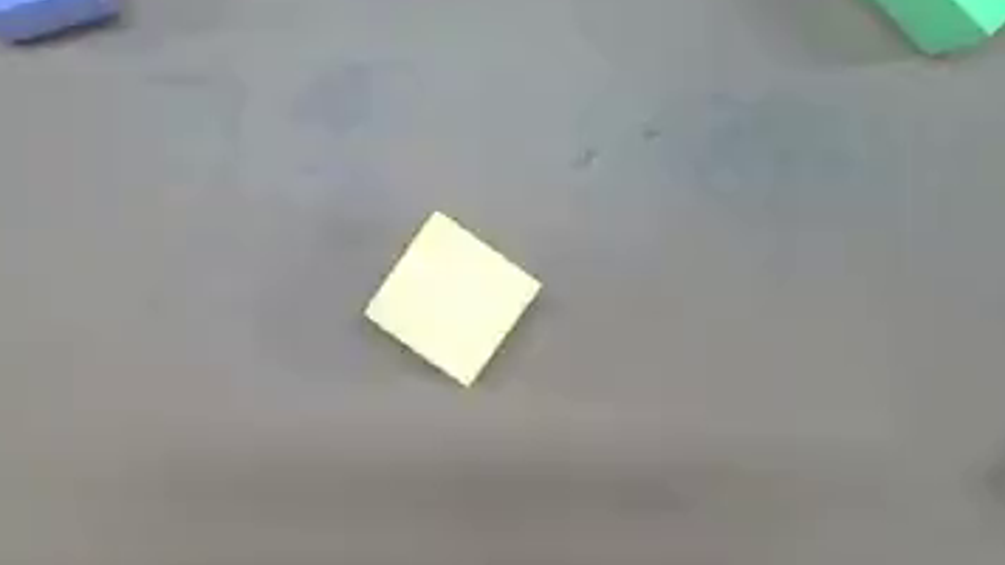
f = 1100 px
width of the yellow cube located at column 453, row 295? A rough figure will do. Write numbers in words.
Six centimetres
